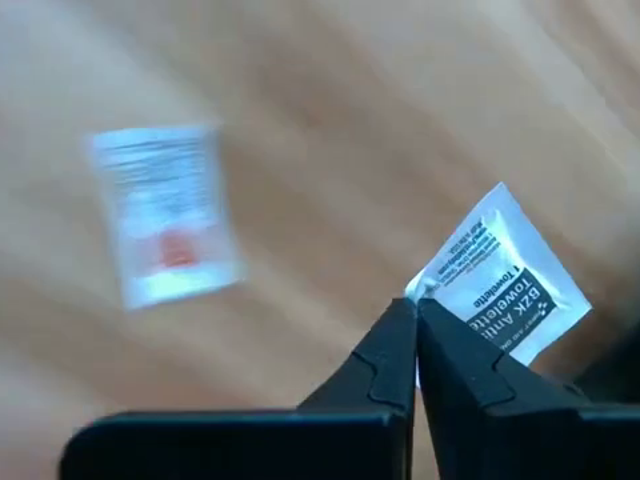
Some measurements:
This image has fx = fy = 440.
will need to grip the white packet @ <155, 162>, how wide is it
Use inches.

I'd put it at 1.6 inches.

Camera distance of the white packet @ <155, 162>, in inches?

5.9 inches or so.

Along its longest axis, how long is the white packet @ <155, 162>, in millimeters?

Roughly 64 millimeters.

